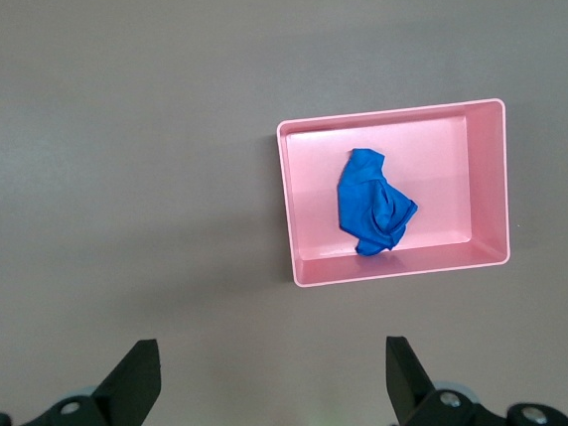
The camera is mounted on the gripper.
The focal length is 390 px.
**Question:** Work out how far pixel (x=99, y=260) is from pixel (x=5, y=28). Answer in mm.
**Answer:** My estimate is 394 mm.

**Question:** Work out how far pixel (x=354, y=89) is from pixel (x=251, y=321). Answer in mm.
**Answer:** My estimate is 429 mm.

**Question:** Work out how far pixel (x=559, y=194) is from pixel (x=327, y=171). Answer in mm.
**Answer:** My estimate is 397 mm.

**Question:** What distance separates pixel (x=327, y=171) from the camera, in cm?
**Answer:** Depth: 63.4 cm.

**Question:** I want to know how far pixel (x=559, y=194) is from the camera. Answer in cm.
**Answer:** I'd estimate 62.8 cm.

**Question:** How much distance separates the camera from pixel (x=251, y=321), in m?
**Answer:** About 0.680 m from the camera.

